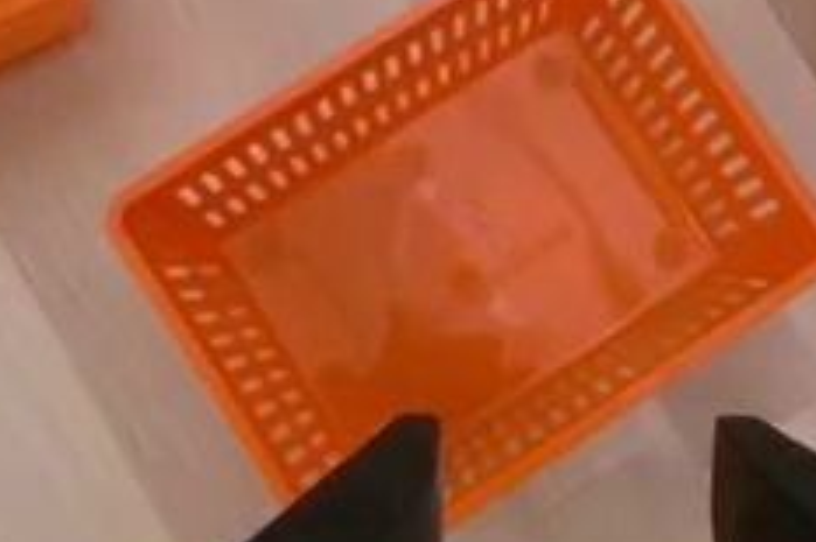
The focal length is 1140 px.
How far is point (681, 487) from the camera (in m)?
0.34
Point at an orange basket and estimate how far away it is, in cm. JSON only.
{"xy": [481, 232], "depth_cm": 34.1}
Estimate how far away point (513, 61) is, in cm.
34.3
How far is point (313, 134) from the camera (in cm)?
31.2
